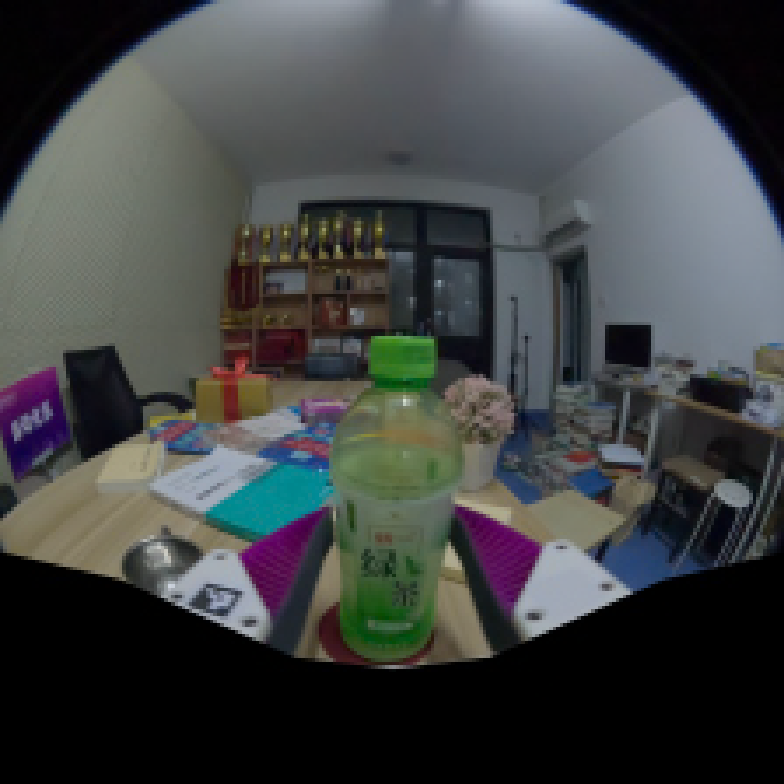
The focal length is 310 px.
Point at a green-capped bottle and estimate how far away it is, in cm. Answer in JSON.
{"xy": [397, 460], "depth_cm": 10.8}
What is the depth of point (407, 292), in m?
3.350
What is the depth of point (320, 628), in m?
0.169
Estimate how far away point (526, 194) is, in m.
3.209
